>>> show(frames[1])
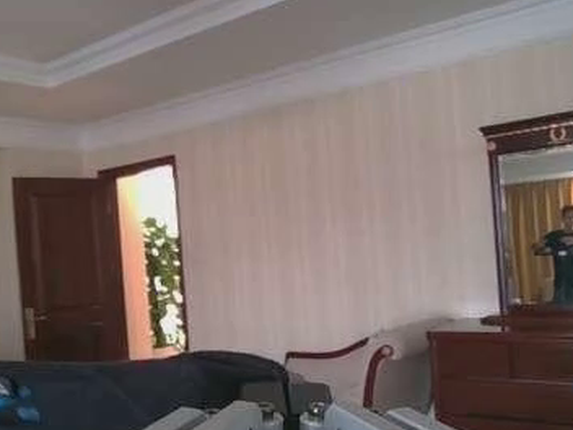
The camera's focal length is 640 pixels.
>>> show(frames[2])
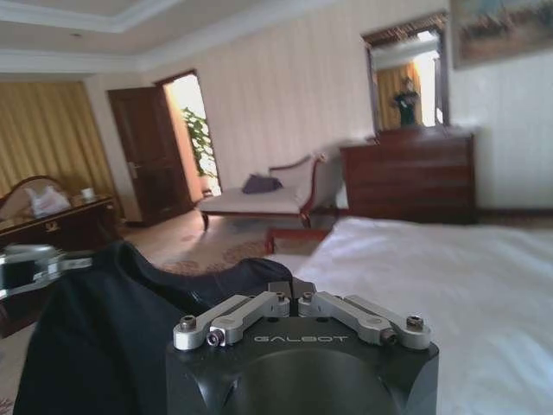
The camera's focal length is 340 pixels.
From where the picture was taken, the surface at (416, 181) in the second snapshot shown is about 9.8 ft away.
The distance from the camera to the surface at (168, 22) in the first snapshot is 11.0 ft.
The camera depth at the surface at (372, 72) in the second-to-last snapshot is 12.4 ft.
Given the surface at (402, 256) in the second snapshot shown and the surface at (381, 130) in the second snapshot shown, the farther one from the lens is the surface at (381, 130) in the second snapshot shown.
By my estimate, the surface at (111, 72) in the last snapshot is 15.0 ft from the camera.
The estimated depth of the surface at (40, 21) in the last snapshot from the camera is 9.9 ft.
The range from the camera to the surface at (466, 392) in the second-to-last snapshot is 9.8 ft.
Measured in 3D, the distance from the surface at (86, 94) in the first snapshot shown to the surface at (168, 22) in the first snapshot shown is 3.8 ft.
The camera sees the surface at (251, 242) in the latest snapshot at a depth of 11.8 ft.
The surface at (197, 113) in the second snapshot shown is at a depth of 16.4 ft.
